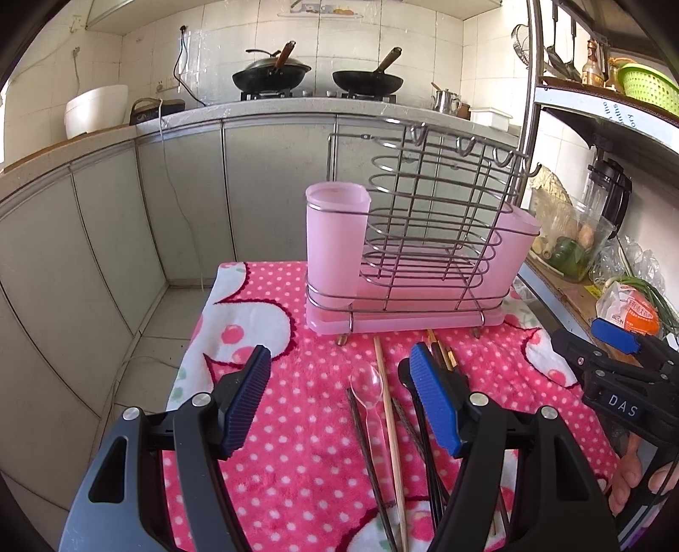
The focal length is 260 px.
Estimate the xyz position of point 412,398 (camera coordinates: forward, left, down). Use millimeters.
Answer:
(241, -74, 121)

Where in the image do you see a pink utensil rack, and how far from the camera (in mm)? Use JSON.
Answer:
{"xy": [406, 314], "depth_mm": 298}

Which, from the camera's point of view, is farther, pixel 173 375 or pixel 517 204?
pixel 173 375

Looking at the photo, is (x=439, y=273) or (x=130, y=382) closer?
(x=439, y=273)

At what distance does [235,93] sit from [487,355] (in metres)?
1.542

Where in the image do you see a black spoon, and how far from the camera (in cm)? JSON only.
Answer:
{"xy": [418, 420], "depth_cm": 22.1}

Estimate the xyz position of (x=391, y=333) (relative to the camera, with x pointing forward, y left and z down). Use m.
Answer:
(0.325, -0.066, 0.068)

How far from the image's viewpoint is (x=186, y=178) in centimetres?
80.3

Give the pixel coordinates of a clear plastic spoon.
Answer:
(368, 389)

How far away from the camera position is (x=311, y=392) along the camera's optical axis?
0.807 feet

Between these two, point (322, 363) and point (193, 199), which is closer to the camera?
point (322, 363)

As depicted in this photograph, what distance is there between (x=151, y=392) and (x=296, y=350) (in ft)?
2.423

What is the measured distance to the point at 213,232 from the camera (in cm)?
95.1

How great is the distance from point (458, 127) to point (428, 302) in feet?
2.768

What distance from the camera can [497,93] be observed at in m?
0.853

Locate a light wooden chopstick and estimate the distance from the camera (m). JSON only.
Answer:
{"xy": [387, 416], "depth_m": 0.222}

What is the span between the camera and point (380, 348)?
29.1cm

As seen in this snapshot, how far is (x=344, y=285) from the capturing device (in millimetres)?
276

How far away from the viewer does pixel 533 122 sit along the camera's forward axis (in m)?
0.380

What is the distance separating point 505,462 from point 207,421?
0.890 ft

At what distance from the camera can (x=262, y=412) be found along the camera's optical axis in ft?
0.737

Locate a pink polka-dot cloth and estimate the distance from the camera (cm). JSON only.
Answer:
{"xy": [304, 445], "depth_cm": 20.0}
